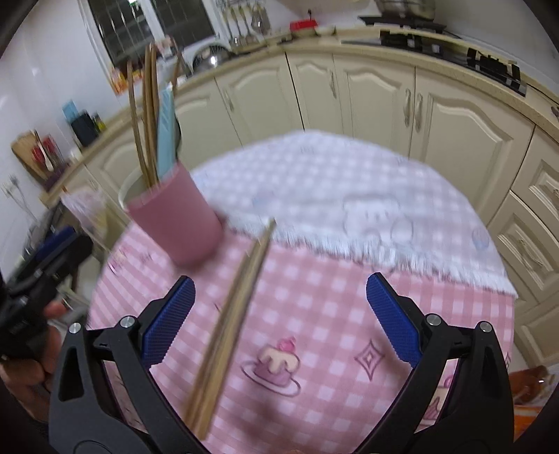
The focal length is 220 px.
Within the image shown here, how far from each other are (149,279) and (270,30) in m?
1.855

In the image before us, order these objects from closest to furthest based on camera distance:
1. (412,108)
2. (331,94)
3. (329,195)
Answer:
(329,195) → (412,108) → (331,94)

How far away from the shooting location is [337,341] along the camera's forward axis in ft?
0.503

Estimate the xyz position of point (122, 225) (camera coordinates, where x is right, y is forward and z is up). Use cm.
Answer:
(-101.7, 110.6, -6.5)

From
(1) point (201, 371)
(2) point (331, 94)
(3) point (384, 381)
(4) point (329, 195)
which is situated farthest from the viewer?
(2) point (331, 94)

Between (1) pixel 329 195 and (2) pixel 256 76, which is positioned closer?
(1) pixel 329 195

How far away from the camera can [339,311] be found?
170 mm

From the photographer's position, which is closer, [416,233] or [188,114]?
[416,233]

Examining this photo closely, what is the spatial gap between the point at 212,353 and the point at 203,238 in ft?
0.410

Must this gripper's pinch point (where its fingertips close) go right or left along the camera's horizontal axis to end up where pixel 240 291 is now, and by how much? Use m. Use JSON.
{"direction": "left", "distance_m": 0.042}

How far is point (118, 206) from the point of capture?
1034 mm

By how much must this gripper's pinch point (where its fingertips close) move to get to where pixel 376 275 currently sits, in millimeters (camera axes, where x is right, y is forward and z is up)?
(49, -25, 4)

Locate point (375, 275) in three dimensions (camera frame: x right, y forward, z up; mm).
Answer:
(50, 104, -32)

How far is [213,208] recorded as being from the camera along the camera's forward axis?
286mm

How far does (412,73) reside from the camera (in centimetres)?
46.9

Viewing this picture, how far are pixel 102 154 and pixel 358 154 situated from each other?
1.220 meters

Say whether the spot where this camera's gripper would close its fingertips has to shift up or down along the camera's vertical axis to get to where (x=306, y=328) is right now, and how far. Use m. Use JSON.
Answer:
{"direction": "down", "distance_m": 0.061}

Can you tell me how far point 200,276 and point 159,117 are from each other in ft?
0.585

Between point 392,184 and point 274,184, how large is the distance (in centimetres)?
15.5

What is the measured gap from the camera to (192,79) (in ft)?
2.845

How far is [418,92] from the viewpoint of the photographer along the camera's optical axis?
0.499 m

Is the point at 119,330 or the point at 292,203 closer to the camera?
the point at 119,330

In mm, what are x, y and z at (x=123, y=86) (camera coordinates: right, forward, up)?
(-1153, 1043, 942)

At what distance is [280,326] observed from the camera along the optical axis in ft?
0.572

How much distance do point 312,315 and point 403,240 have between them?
114 mm

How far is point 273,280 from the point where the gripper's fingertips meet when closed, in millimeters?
82

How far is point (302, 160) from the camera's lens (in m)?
0.313
